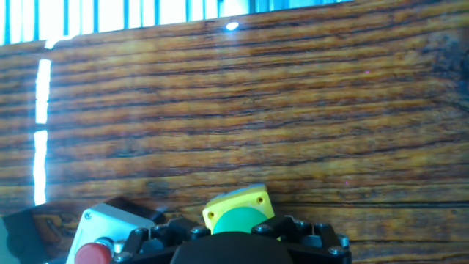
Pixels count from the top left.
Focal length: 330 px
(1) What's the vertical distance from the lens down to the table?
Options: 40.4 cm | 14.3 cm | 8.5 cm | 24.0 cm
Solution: 40.4 cm
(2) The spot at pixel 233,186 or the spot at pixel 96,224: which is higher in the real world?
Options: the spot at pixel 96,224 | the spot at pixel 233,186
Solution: the spot at pixel 96,224
